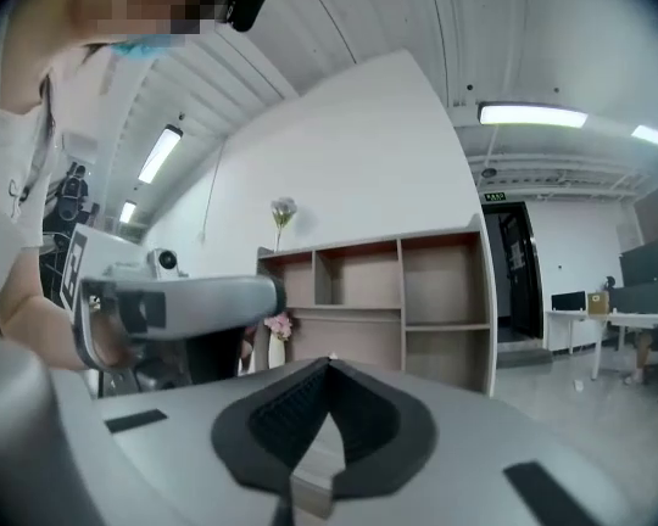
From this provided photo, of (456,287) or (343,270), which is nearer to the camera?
(456,287)

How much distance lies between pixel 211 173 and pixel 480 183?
12.454 ft

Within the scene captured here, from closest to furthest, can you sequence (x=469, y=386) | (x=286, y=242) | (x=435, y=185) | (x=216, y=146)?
1. (x=469, y=386)
2. (x=435, y=185)
3. (x=286, y=242)
4. (x=216, y=146)

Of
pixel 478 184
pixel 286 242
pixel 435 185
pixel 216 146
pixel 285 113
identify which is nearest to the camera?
pixel 435 185

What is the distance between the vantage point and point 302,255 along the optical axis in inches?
30.20

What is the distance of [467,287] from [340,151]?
0.911 m

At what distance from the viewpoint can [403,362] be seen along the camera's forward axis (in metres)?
0.480

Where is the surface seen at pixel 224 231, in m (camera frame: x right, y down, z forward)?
(-0.808, -0.246, 1.325)

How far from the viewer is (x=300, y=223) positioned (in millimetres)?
975

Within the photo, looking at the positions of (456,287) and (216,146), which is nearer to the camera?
(456,287)

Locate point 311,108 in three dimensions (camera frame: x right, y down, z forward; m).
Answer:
(-0.139, -1.150, 1.150)

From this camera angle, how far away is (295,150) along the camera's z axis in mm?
1114

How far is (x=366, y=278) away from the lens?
0.727 m

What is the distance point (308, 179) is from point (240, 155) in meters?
0.975

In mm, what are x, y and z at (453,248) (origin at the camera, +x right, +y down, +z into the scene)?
(447, -54, 581)

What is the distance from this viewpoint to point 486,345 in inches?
15.73

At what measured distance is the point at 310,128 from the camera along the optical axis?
3.612 feet

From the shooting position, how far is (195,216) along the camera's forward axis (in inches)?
66.76

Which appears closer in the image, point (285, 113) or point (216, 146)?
point (285, 113)

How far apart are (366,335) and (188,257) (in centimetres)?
186.1

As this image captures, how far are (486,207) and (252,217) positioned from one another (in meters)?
4.091

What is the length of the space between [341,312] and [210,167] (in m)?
2.186

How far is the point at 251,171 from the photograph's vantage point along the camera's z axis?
1.313 metres
